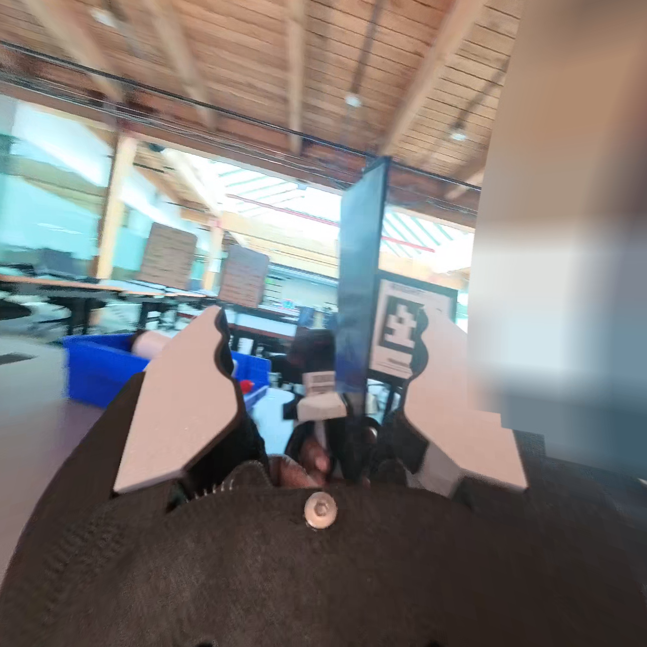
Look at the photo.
### What distance is the blue bin located at (98, 364) from the camera at (feet)?
1.4

### Does the thin black flat sheet located at (360, 280) fall at a range of less than 0.8 ft from the camera?
Yes.

### How far back from the lens is pixel (302, 114) (feet)?
11.6

### Which object has the greater depth, pixel (168, 12) or pixel (347, 315)?
pixel (168, 12)

### Estimate depth: pixel (416, 102). In feet, please.
8.7

### Please estimate how far the blue bin located at (98, 364) lies from the thin black flat sheet located at (360, 280). In feet, please.
1.6

